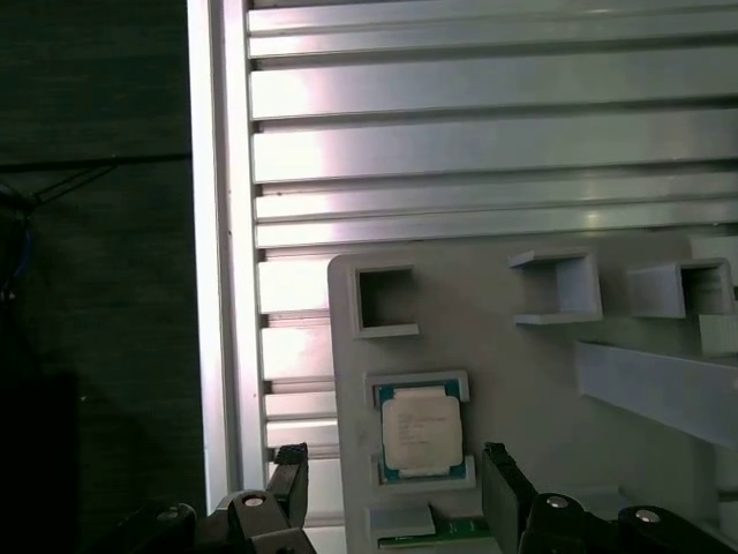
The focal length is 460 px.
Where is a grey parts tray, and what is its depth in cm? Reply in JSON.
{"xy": [446, 312], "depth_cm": 27.0}
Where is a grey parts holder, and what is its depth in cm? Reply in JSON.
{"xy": [559, 277], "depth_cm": 26.5}
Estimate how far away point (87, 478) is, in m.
1.09
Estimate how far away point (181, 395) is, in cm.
109.8
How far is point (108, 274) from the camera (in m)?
1.13
